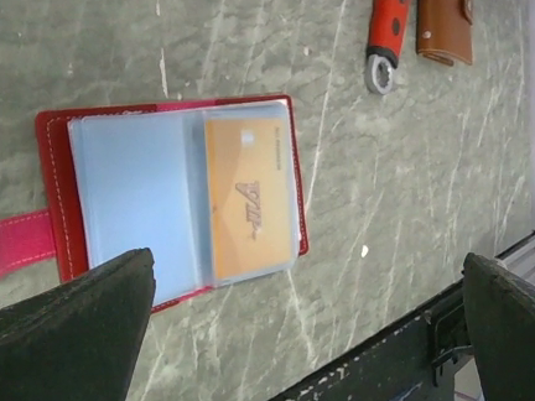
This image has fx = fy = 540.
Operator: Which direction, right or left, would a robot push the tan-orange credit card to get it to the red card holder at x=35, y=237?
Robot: left
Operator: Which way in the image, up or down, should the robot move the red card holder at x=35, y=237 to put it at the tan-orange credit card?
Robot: up
